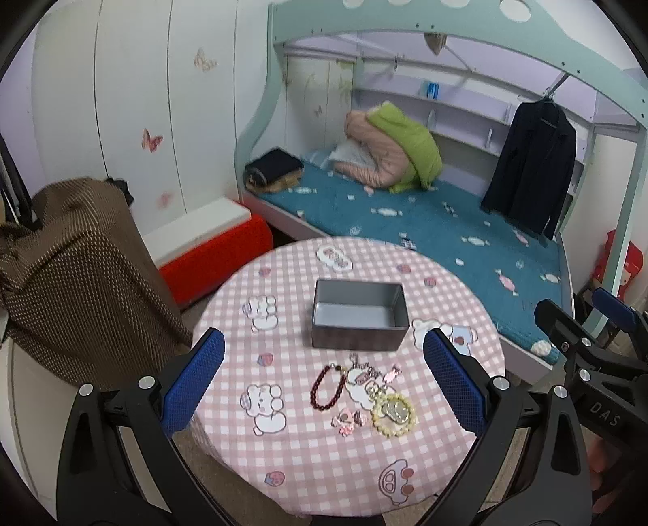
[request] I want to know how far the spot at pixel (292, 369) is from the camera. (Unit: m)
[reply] Approximately 0.353 m
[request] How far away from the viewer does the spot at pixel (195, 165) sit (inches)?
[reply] Approximately 47.8 in
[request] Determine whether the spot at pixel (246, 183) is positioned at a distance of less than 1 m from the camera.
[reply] No
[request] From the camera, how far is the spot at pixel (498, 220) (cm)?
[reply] Approximately 132.3 cm
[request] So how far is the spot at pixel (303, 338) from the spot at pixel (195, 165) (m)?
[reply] Approximately 1.268 m
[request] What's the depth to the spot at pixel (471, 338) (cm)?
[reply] Approximately 39.2 cm
